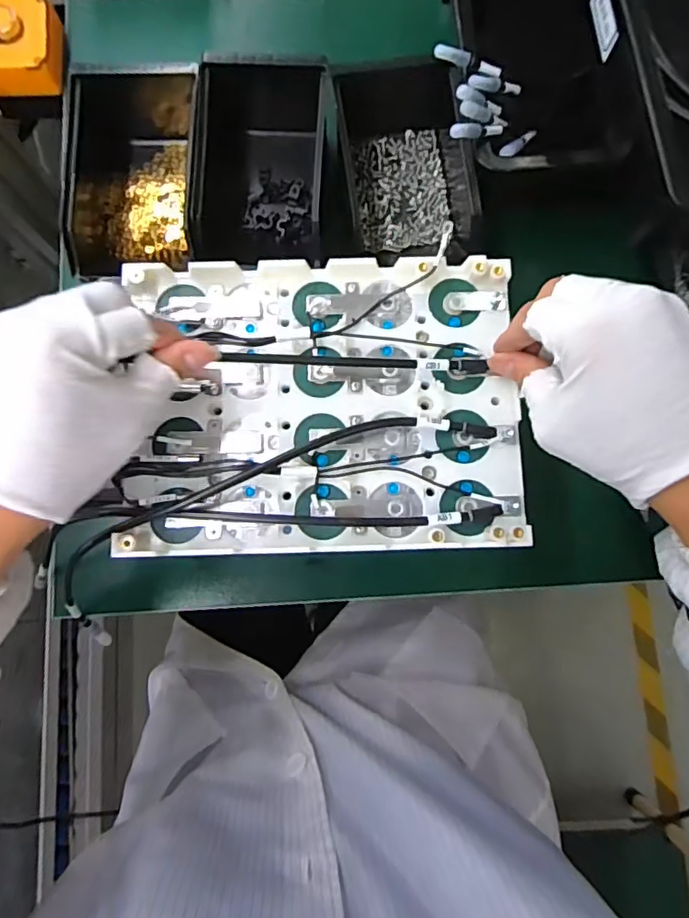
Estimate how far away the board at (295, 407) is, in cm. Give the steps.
Edge pixels: (120, 485), (524, 485)
Real size ≈ 23.9 cm
Size in pixels = 524 - 120 = 404 px
Focal length ≈ 560 px
Depth = focal length · real size / size in pixels = 560 · 23.9 / 404 = 33.1 cm
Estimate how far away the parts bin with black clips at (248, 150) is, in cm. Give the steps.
Edge pixels: (261, 62), (252, 264)
Real size ≈ 17.5 cm
Size in pixels = √((261 - 252)² + (264 - 62)²) = 202 px
Depth = focal length · real size / size in pixels = 560 · 17.5 / 202 = 48.5 cm
